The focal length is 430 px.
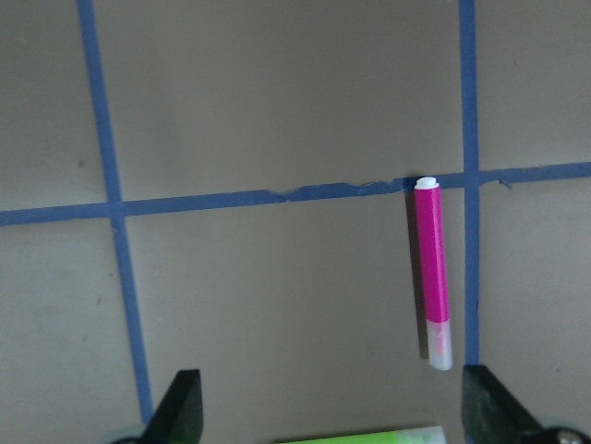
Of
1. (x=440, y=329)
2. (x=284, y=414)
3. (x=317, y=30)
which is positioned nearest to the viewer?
(x=317, y=30)

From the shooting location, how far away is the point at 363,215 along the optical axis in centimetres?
29.0

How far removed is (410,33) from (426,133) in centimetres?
6.3

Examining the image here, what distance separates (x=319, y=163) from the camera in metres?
0.284

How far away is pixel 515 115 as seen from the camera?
0.276 m

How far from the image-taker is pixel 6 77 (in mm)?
277

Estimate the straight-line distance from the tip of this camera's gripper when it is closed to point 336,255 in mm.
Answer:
140

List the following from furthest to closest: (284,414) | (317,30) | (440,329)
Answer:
(284,414) > (440,329) > (317,30)

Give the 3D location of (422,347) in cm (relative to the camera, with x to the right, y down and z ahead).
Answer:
(8.9, 8.9, 30.7)

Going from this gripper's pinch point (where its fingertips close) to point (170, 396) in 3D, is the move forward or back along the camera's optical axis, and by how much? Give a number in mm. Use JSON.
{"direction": "back", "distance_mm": 35}

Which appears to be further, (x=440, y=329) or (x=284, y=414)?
(x=284, y=414)

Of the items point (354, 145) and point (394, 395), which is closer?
point (354, 145)

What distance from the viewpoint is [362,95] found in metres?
0.276

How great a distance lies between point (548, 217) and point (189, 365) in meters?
0.271

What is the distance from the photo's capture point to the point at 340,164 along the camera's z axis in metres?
0.284

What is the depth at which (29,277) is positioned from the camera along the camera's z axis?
302mm

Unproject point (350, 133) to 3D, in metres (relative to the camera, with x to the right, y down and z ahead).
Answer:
(0.035, -0.058, 0.280)

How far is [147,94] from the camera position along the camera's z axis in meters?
0.277

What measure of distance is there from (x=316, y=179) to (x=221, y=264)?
0.287 feet

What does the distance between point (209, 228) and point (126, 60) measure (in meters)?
0.119

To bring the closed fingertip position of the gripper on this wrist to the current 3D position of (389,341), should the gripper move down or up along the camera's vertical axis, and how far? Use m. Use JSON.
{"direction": "down", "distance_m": 0.028}

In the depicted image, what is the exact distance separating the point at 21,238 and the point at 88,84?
11.6cm

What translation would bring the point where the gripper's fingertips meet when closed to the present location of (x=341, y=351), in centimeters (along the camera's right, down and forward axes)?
(2.0, 3.5, 14.8)

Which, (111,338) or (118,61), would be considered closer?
(118,61)

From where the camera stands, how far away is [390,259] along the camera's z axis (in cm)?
29.5

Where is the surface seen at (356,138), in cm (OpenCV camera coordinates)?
(3.9, -5.5, 28.1)

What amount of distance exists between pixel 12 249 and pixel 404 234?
27.2 centimetres
